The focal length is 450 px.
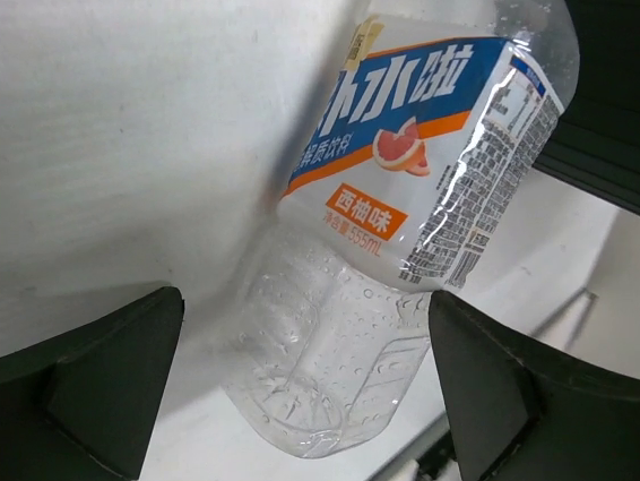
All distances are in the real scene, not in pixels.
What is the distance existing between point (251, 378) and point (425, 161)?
0.10 meters

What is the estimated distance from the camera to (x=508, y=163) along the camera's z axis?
13.3cm

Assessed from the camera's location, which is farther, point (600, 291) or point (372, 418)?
point (600, 291)

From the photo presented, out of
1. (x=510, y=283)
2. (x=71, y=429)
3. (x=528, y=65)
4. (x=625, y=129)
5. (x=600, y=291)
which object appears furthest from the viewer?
(x=600, y=291)

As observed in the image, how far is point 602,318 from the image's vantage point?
0.68 m

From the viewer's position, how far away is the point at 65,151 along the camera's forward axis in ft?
0.36

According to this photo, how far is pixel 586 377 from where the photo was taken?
0.244ft

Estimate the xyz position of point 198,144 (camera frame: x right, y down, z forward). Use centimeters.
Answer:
(-3.6, -2.9, 13.2)

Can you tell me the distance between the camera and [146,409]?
120mm

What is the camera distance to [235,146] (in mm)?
141

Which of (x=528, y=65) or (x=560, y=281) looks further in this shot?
(x=560, y=281)

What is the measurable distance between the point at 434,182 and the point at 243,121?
0.06 m

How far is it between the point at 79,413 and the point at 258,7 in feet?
0.36

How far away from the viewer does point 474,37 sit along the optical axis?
0.384ft

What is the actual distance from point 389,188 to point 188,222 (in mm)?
64

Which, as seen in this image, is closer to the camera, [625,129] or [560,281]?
[625,129]

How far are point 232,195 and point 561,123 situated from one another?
0.16 meters

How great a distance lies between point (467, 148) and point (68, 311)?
0.400 feet

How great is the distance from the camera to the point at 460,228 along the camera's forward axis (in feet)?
0.43

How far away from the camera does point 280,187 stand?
16.2 cm

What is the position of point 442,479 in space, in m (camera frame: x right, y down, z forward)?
(0.151, 0.294, 0.537)

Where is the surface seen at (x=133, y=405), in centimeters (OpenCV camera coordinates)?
(-4.8, 4.3, 11.3)

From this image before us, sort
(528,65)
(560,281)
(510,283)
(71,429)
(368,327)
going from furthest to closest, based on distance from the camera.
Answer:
1. (560,281)
2. (510,283)
3. (368,327)
4. (528,65)
5. (71,429)
